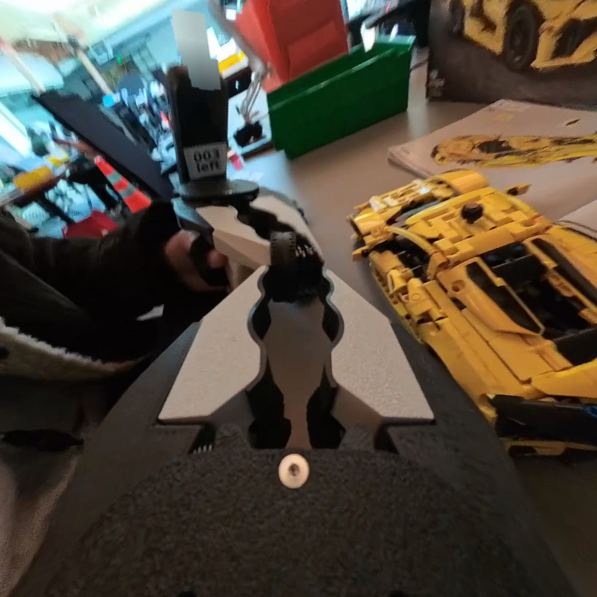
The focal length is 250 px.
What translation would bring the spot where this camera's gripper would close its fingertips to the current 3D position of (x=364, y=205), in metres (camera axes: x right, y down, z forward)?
(0.076, -0.090, 0.134)

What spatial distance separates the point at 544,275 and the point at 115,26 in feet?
22.575

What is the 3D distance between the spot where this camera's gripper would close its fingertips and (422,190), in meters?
0.194

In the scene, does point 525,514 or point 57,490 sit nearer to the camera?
point 525,514

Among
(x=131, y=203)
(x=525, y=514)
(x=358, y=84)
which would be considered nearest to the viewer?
(x=525, y=514)

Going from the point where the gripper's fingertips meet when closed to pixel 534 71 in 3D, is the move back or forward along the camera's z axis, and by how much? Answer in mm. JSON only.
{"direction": "forward", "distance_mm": 190}

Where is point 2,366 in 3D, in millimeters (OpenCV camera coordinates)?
(-254, 58, 215)

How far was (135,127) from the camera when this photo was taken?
11.248ft

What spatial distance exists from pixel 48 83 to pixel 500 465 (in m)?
7.094

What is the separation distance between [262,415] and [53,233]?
421.6cm

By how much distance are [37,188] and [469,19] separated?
3522 millimetres

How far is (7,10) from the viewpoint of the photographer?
372.4 cm

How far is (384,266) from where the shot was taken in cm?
21.5

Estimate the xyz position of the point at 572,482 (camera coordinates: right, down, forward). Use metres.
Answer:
(0.141, 0.095, 0.129)

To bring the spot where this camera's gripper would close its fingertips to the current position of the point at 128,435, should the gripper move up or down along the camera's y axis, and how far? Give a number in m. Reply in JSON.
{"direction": "down", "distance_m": 0.048}

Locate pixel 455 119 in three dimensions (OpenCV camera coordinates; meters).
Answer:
(0.262, -0.299, 0.418)

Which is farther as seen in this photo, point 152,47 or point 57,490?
point 152,47

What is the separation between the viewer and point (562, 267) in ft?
0.458

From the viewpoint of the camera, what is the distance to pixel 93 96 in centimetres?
436.1

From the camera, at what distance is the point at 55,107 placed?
0.796m

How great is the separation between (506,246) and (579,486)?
13.2 cm

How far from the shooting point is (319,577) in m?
0.038

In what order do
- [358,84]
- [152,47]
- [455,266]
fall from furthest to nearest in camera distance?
1. [152,47]
2. [358,84]
3. [455,266]

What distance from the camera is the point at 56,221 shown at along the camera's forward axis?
3.226 meters

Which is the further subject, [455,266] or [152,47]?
[152,47]

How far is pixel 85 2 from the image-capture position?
3982 mm

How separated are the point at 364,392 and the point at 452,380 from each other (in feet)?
0.088
